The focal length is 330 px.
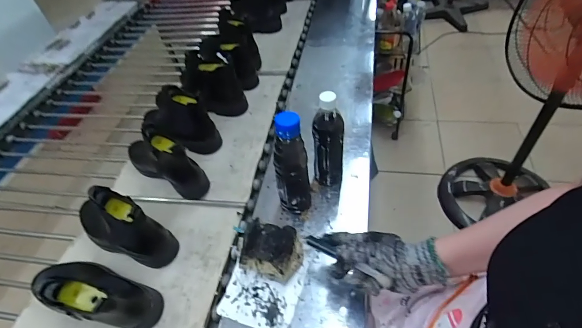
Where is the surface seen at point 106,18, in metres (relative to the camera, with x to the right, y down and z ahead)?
(-0.841, -0.665, 1.505)

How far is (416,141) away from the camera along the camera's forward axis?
5.899 feet

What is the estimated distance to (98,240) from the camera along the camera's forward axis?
0.668 meters

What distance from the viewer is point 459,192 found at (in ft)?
4.782

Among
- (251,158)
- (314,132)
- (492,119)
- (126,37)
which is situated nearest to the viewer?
(314,132)

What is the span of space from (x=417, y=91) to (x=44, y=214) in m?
1.735

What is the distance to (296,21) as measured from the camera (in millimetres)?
1324

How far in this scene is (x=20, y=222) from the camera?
29.72 inches

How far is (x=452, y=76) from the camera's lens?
6.049 feet

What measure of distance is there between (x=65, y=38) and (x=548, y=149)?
2321mm

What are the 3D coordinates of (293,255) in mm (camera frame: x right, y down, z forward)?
(4, 158, 569)

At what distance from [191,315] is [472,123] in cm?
166.8

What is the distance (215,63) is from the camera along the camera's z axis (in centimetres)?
84.9

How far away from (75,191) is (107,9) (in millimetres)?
1067

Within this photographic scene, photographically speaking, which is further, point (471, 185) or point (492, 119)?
point (492, 119)

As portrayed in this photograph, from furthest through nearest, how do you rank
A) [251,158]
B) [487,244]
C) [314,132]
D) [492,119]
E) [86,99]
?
[492,119] → [86,99] → [251,158] → [314,132] → [487,244]

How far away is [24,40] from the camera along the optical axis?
60.83 inches

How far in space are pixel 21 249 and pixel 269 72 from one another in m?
0.783

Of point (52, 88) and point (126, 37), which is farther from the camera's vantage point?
point (126, 37)

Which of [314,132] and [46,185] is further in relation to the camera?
[46,185]

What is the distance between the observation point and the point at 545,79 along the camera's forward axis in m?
0.906

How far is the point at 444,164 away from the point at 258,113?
1265mm

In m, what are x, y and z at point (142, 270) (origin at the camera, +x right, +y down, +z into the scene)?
(-0.290, 0.208, 0.645)
